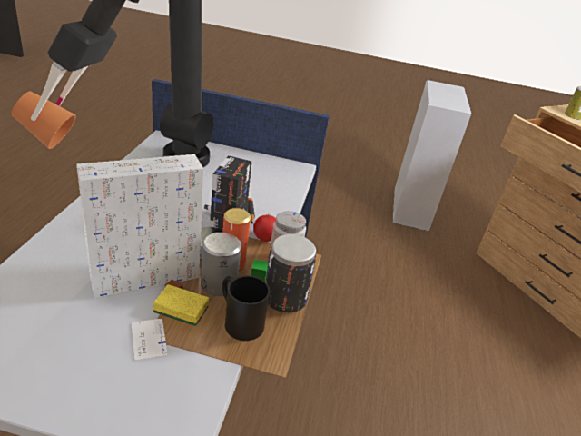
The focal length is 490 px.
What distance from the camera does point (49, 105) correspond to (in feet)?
2.854

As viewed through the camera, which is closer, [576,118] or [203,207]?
[203,207]

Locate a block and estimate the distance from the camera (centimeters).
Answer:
[260, 269], 101.0 centimeters

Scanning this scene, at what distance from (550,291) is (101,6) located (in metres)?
1.948

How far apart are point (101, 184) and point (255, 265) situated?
35.6cm

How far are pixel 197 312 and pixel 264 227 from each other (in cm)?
28.3

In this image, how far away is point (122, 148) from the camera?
271.9cm

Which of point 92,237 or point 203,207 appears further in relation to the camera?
point 203,207

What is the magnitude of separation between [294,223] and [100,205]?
14.81 inches

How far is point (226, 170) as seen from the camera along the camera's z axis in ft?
3.540

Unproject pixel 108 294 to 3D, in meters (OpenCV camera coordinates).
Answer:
(-0.347, 0.146, 0.933)

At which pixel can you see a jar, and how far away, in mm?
(290, 272), 896 mm

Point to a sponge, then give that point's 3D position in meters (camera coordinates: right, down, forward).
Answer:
(181, 305), at (-0.202, 0.161, 0.902)

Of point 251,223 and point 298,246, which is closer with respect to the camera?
point 298,246

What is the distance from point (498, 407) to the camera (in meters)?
1.613

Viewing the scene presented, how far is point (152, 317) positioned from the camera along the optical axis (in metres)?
0.906

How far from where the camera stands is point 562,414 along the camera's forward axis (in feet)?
5.326

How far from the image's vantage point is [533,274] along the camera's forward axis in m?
2.070

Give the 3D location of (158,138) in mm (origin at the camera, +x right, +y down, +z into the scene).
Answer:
(-406, -244, 1507)

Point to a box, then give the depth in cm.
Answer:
[230,188], 106.7 cm

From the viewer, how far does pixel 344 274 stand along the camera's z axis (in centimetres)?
207.2
